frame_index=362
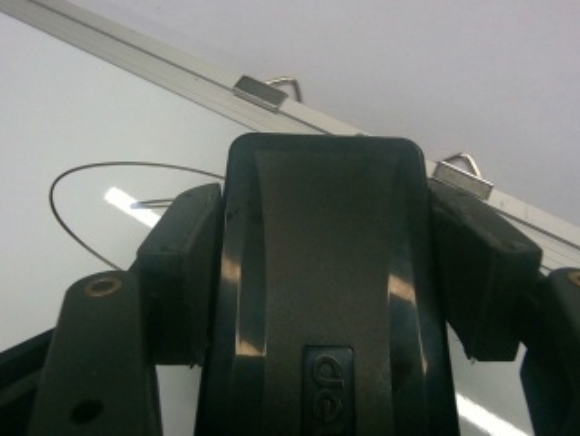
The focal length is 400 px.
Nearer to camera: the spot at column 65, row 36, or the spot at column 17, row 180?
spot at column 17, row 180
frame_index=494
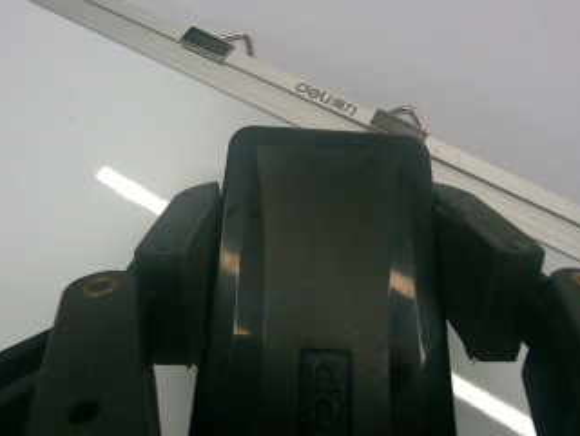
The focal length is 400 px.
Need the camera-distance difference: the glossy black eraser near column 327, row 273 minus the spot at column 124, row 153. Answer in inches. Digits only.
-2.0
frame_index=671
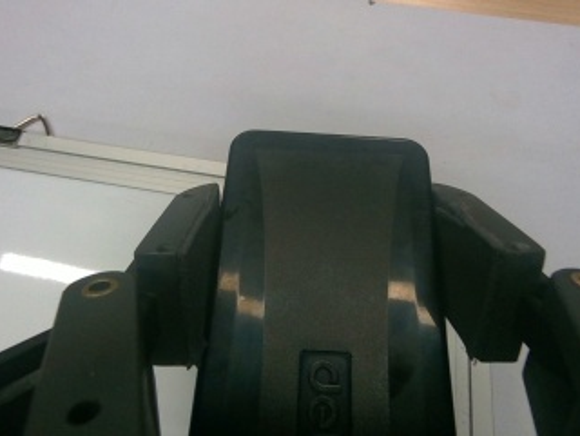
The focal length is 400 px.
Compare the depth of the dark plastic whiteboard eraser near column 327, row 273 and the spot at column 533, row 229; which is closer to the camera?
dark plastic whiteboard eraser near column 327, row 273
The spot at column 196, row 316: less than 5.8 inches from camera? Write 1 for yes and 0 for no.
1
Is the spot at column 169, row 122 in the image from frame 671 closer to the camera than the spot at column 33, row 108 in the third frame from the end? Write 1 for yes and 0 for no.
0
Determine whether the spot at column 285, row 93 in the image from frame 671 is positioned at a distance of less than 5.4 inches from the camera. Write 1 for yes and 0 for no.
0
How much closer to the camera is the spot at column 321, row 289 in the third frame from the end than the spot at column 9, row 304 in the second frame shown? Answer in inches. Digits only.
1.3
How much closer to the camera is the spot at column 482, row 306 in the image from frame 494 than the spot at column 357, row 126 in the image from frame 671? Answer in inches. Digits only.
4.6
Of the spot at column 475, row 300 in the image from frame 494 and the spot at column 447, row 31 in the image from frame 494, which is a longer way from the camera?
spot at column 447, row 31 in the image from frame 494
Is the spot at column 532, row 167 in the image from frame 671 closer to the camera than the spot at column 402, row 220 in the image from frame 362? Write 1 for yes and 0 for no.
0
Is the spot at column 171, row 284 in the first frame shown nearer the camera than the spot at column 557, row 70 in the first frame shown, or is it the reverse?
spot at column 171, row 284 in the first frame shown
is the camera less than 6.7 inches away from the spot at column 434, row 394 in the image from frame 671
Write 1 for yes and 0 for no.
1
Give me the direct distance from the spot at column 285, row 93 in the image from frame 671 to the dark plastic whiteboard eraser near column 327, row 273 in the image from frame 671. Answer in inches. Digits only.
5.5
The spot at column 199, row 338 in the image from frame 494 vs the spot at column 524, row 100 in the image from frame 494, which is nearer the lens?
spot at column 199, row 338 in the image from frame 494
